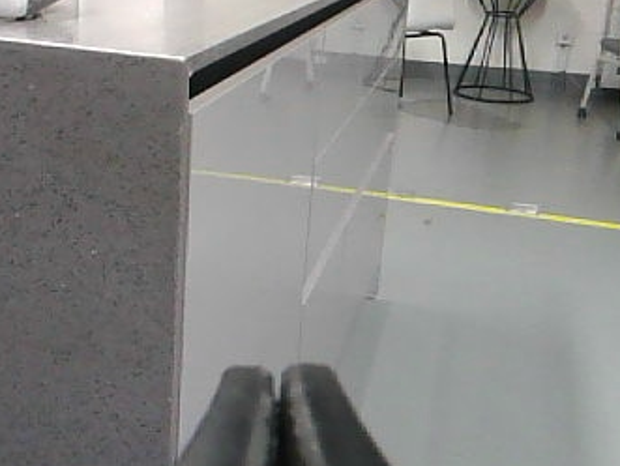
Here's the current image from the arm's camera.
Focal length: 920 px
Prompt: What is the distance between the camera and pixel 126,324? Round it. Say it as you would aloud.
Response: Eighty centimetres

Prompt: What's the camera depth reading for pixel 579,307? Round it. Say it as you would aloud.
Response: Two hundred ninety-three centimetres

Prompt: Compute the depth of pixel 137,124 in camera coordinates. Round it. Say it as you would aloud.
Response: Seventy-five centimetres

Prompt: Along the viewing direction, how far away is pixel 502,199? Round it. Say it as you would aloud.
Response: Three hundred ninety-eight centimetres

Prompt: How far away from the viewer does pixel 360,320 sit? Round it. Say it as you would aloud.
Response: Two hundred sixty-seven centimetres

